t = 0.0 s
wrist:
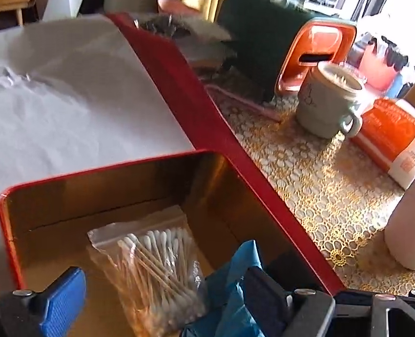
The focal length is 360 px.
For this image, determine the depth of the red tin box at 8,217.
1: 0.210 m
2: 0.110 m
1
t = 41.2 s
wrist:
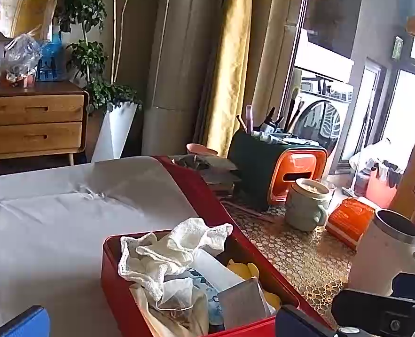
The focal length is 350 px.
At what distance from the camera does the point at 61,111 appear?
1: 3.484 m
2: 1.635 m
2
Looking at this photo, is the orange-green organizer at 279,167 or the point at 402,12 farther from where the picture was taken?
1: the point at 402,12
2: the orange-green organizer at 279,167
1
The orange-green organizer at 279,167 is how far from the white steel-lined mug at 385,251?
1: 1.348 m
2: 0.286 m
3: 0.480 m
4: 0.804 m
2
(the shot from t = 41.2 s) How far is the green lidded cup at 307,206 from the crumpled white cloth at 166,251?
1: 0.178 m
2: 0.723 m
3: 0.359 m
3
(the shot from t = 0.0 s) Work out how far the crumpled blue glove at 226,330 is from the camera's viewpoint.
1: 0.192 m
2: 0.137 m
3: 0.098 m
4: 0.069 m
1
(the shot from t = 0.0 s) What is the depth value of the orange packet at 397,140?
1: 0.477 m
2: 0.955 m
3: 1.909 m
1
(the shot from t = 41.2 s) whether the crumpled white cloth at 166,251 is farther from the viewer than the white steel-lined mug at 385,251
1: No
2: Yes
1
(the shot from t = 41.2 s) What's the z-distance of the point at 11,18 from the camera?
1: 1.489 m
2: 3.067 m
1
